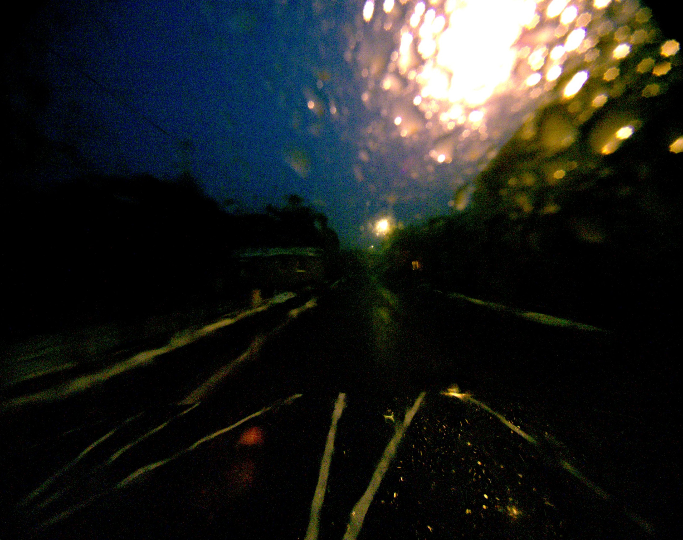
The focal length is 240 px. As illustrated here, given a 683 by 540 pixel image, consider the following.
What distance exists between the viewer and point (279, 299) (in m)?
14.6

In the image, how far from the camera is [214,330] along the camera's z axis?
6216 mm

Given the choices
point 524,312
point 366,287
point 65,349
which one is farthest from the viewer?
point 366,287

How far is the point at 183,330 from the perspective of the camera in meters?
5.64

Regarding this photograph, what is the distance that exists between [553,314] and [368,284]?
651 inches

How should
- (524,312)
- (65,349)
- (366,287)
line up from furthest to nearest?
1. (366,287)
2. (524,312)
3. (65,349)

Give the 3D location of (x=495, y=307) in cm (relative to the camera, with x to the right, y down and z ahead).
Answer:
(571, 131, 895)

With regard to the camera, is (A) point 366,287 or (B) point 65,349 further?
(A) point 366,287

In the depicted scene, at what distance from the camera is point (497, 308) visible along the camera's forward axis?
29.2 ft

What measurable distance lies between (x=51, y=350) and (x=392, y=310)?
28.2 feet

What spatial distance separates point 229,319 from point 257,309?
79.9 inches

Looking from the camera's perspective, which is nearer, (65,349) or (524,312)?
(65,349)

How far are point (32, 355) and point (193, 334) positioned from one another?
234 cm

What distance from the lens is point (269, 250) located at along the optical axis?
2099cm

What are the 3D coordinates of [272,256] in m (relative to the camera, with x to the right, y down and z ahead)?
(-5.95, -1.32, 20.22)

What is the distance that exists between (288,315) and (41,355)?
5391 mm

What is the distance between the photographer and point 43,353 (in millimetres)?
4208

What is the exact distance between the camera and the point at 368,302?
450 inches

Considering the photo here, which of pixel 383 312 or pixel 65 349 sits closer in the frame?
pixel 65 349

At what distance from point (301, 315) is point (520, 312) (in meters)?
7.42

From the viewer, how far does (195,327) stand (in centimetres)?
591

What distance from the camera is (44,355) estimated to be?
13.2 feet

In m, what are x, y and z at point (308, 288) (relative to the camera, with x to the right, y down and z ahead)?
(-2.83, 1.33, 19.71)
